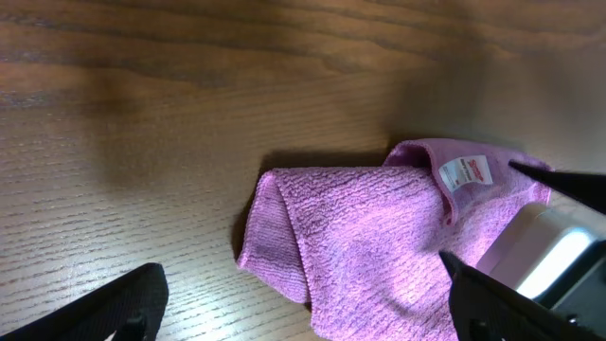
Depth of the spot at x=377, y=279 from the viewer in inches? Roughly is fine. 8 inches
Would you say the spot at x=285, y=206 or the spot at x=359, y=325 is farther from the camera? the spot at x=359, y=325
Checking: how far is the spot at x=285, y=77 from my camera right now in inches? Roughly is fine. 7 inches
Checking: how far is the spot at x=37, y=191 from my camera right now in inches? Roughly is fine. 6 inches
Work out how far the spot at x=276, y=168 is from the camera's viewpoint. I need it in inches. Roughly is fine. 7 inches
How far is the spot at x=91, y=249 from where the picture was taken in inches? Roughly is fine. 6 inches
